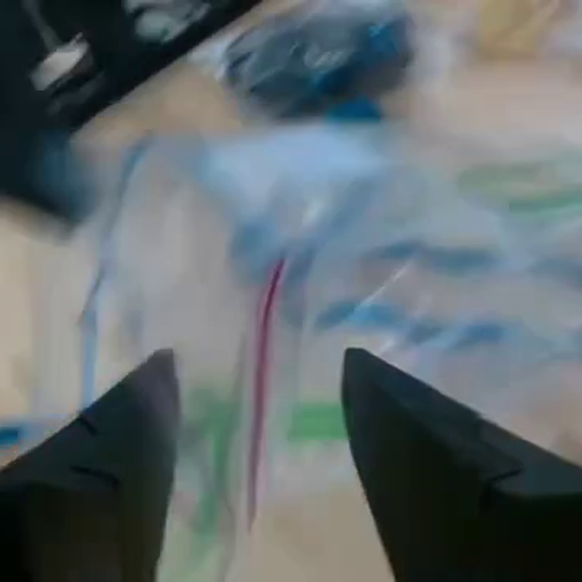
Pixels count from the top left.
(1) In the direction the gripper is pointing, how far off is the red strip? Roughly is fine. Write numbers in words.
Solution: one hundred forty-seven millimetres
